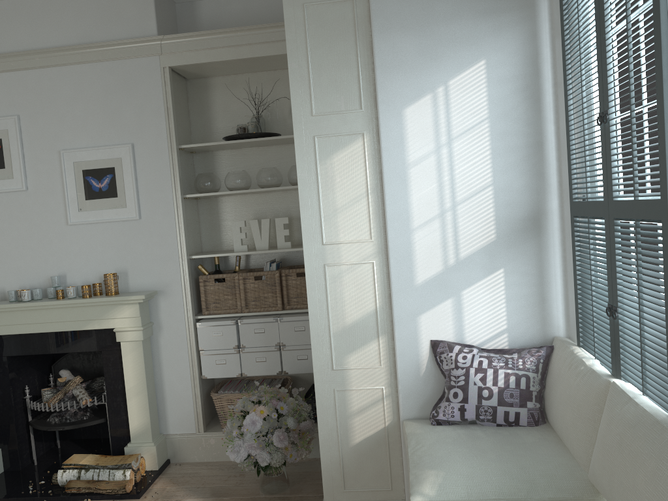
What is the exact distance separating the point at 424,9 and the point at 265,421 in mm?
2268

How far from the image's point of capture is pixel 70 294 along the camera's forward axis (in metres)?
3.76

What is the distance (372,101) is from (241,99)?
1677mm

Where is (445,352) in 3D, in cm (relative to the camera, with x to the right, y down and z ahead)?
(51, 47, 264)

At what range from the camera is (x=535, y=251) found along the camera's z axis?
8.61ft

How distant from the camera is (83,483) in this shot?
11.5ft

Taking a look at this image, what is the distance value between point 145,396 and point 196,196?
53.0 inches

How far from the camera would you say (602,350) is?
7.14 ft

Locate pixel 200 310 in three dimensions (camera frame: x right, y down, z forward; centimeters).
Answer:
(-94, 42, 407)

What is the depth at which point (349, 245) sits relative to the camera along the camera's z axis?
2.74m

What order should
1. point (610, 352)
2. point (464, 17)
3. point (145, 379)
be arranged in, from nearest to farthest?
1. point (610, 352)
2. point (464, 17)
3. point (145, 379)

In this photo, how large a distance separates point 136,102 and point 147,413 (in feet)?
6.66

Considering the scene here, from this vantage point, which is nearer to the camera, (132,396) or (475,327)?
(475,327)

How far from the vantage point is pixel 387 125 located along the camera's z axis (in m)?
2.65

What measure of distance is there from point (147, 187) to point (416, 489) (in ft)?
8.72

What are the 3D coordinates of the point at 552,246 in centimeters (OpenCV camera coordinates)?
(99, -2, 262)

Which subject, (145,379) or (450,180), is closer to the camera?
(450,180)

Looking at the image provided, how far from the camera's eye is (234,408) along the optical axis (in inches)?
130

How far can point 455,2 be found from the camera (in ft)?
8.46

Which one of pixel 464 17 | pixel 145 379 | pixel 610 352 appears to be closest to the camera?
pixel 610 352

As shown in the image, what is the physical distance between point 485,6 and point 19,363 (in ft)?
12.1

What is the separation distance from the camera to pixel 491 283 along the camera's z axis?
8.71 ft

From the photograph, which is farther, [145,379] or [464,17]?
[145,379]
